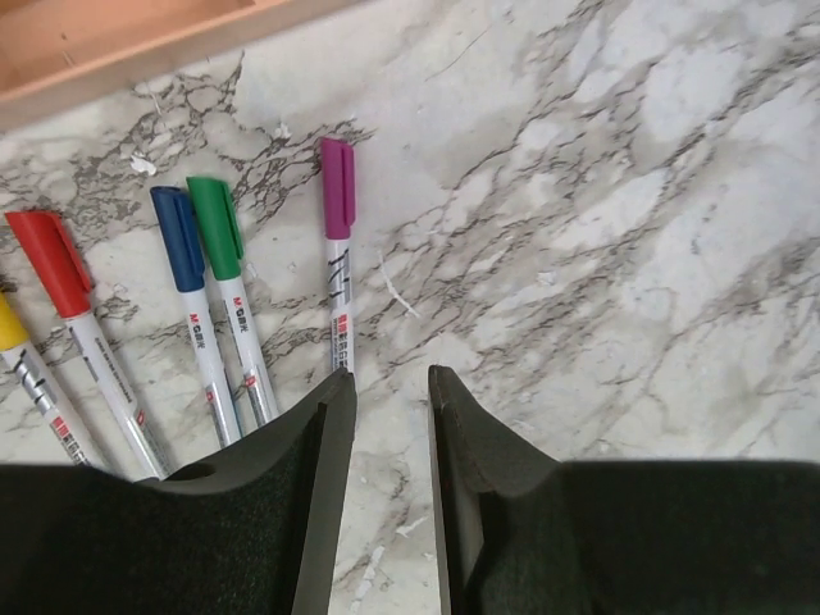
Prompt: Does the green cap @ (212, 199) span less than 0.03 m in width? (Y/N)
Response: Y.

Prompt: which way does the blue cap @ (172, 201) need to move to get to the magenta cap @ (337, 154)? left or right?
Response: Right.

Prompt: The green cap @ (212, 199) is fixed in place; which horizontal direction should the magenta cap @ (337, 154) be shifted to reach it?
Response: Left.

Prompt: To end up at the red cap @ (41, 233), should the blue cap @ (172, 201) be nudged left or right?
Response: Left.

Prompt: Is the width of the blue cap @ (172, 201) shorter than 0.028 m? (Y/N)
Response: Y.

